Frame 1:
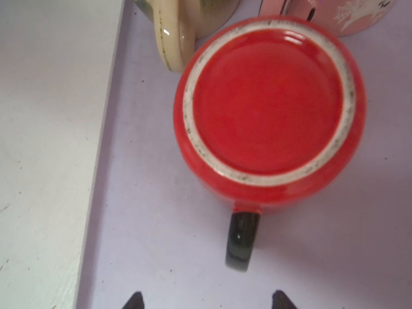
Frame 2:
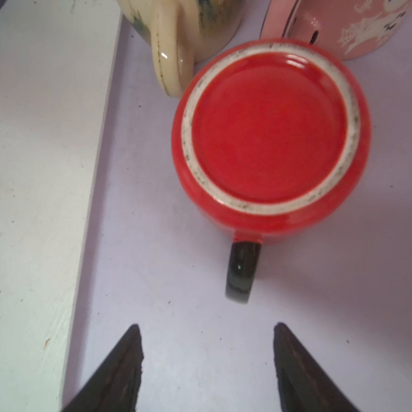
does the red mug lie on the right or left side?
right
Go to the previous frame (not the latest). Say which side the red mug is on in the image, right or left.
right
